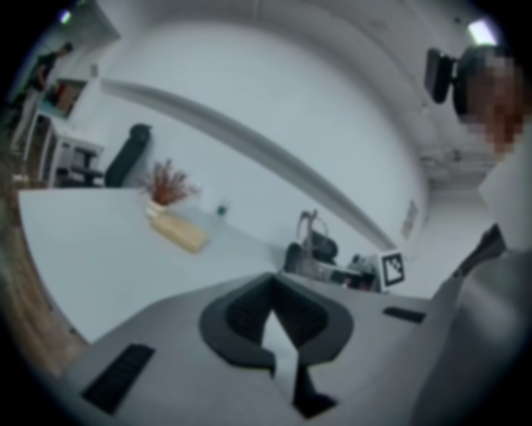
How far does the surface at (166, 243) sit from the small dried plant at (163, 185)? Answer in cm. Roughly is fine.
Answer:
22 cm
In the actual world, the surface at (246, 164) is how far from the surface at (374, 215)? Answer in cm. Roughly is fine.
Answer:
136 cm
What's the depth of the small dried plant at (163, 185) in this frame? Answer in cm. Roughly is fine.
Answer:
40 cm
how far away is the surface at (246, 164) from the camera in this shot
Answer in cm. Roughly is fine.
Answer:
97 cm
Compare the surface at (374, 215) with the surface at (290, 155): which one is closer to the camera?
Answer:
The surface at (290, 155)
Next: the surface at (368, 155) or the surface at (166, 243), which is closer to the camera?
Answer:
The surface at (166, 243)
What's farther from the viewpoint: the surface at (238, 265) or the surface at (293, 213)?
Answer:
The surface at (293, 213)
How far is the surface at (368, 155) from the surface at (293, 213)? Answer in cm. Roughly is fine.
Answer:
95 cm
